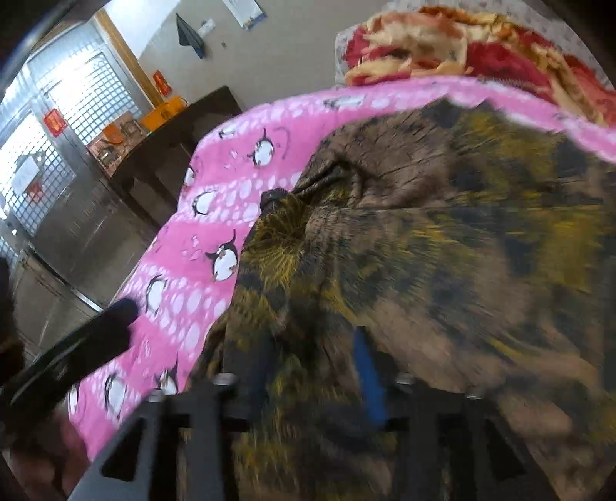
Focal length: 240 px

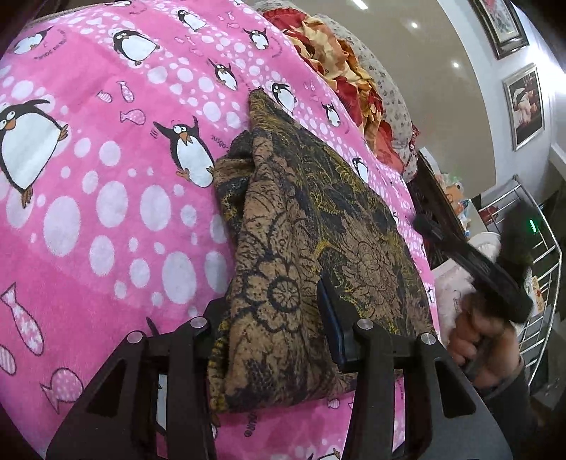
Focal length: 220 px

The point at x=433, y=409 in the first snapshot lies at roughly 54 mm from the camera.
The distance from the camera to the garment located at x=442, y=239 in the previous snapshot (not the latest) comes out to 118 mm.
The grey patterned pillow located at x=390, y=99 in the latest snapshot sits 886 mm from the camera.
